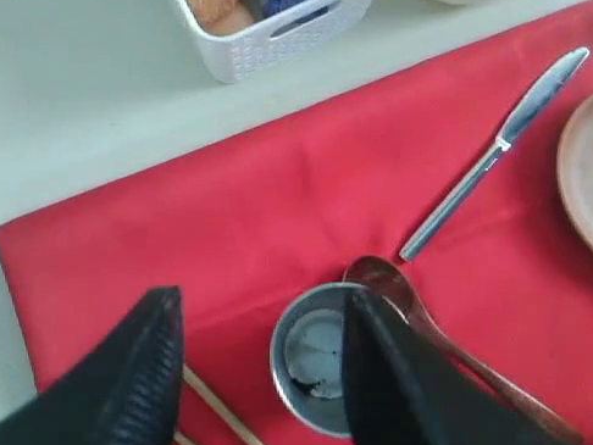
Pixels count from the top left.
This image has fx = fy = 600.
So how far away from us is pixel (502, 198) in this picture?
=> approximately 0.425 m
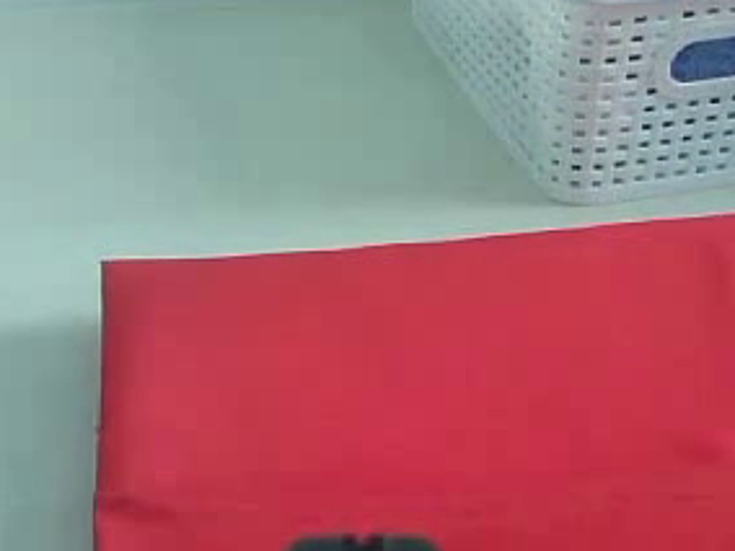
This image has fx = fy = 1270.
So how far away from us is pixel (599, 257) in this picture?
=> approximately 0.430 m
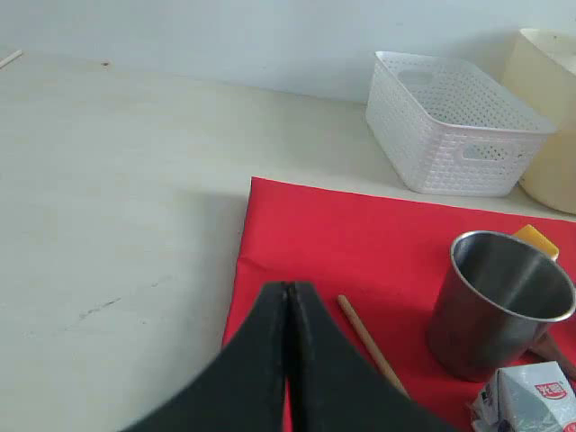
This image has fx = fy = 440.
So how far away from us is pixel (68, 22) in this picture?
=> approximately 0.622 m
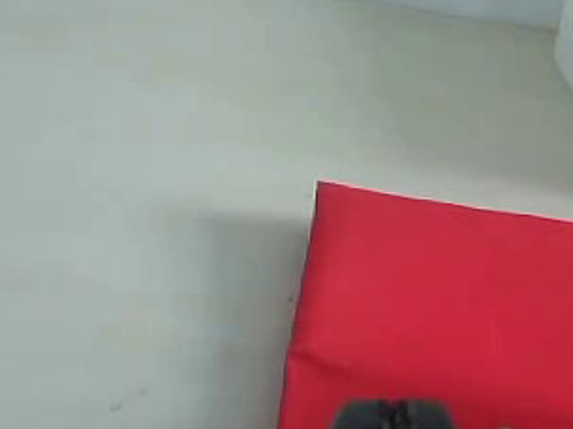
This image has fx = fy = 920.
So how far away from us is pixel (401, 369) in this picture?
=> approximately 0.353 m
